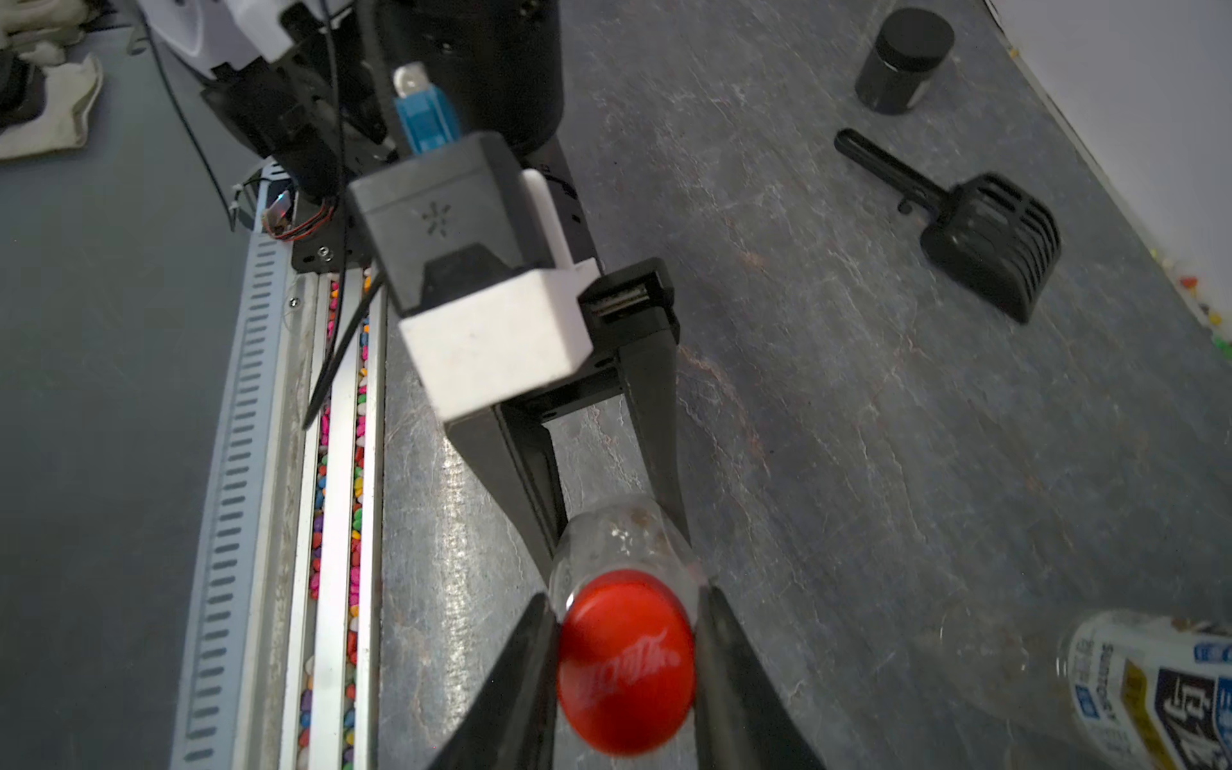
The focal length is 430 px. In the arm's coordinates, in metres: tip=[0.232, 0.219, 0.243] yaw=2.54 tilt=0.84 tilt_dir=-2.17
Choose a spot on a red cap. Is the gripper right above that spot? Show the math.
Red cap: at (625, 674)
Where the gripper would land: (622, 620)
Gap right in the picture ≈ 0.001 m
Gap up in the picture ≈ -0.009 m
Picture right, in the arm's axes = (cos(yaw), sin(yaw)) = (cos(2.54), sin(2.54)) = (-0.824, 0.566)
Picture up, in the arm's axes = (-sin(yaw), cos(yaw)) = (-0.566, -0.824)
Move = gap right * picture right + gap up * picture up = 0.001 * (-0.824, 0.566) + (-0.009) * (-0.566, -0.824) = (0.004, 0.008) m
Target = tip + move = (0.232, 0.219) + (0.004, 0.008) = (0.236, 0.227) m
Distance to move = sqrt(0.004^2 + 0.008^2) = 0.009 m
Lined up (within 0.02 m)? 0.009 < 0.02, so yes
